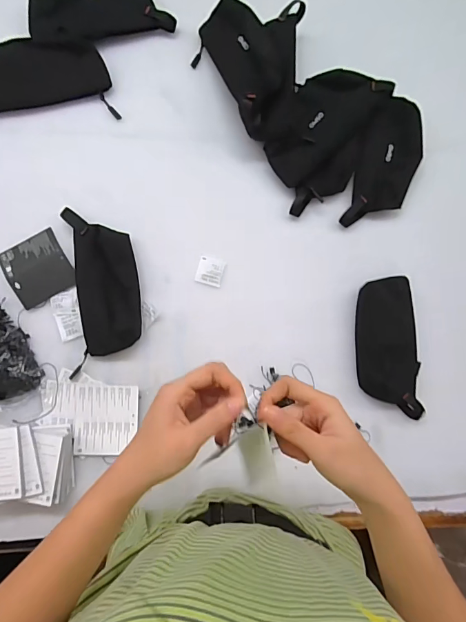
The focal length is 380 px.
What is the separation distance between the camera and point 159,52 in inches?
24.21

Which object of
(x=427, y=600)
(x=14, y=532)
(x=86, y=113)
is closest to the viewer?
(x=427, y=600)

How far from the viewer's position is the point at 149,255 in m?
0.595

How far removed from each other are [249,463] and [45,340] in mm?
357

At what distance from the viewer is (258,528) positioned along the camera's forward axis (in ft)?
1.314

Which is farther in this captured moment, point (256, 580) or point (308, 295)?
point (308, 295)

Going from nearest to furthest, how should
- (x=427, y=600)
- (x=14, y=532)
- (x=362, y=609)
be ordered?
(x=362, y=609) < (x=427, y=600) < (x=14, y=532)

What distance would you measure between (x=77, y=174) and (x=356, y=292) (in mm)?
473

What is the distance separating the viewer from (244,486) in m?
0.566

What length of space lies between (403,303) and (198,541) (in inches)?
17.55

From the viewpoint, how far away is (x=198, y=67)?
62.1 cm

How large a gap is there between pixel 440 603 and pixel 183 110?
685 millimetres

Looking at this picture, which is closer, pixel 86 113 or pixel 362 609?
pixel 362 609

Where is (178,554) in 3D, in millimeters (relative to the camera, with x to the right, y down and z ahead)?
(-44, 195, 308)

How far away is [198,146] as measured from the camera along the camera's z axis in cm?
61.8

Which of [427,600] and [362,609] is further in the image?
[427,600]

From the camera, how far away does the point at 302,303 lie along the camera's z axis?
1.959 ft

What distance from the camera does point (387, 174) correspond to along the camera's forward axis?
23.84 inches

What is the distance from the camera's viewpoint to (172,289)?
0.586 m

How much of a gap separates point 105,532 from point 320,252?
0.466 metres

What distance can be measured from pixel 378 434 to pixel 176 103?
61.4 centimetres

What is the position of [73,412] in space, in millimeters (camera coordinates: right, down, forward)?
(-233, 147, 558)

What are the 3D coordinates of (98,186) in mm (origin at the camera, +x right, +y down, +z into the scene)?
(-211, -195, 599)
